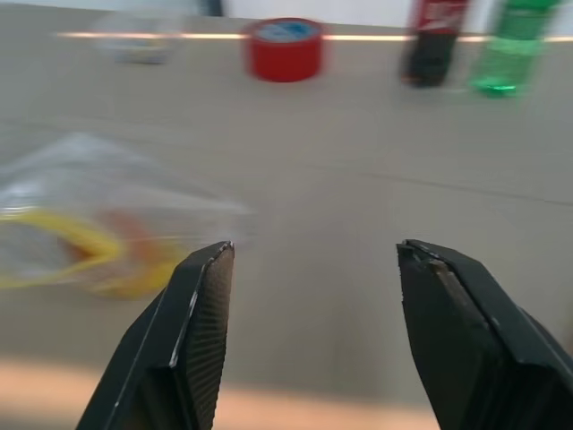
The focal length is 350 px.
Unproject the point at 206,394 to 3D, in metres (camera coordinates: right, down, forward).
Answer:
(-0.015, 0.035, 0.069)

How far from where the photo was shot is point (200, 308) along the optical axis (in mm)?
69

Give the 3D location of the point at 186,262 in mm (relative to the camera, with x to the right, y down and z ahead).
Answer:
(-21, 10, 81)

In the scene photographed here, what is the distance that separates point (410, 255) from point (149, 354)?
0.065 meters

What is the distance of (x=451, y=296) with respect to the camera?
0.226 feet

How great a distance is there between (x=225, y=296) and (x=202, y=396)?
0.081 feet

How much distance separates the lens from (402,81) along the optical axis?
0.463 meters

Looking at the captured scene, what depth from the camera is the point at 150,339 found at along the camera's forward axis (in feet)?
0.201

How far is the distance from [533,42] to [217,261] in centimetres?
44.5

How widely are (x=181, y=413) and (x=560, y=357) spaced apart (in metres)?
0.064

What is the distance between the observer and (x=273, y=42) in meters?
0.440

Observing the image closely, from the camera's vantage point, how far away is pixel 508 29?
373 millimetres

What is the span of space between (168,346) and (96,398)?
13mm

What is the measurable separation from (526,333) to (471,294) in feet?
0.035

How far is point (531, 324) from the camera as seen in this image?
0.062 meters

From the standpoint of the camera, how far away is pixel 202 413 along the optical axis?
0.218 feet

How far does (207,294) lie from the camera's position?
0.241ft

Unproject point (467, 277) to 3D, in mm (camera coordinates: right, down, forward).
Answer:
(38, 12, 71)
